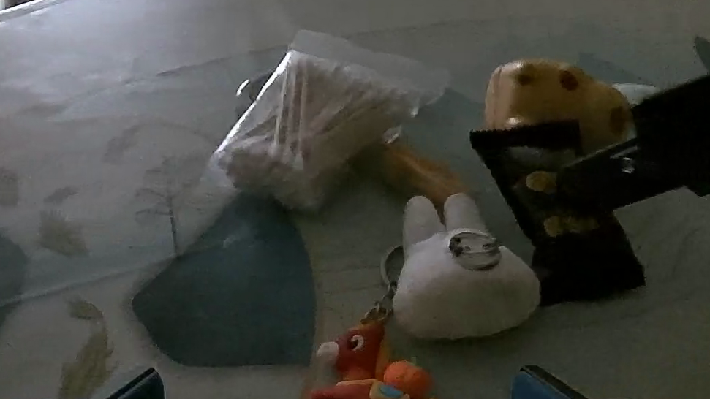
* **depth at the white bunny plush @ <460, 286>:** 17.9 cm
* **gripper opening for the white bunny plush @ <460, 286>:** 4.5 cm
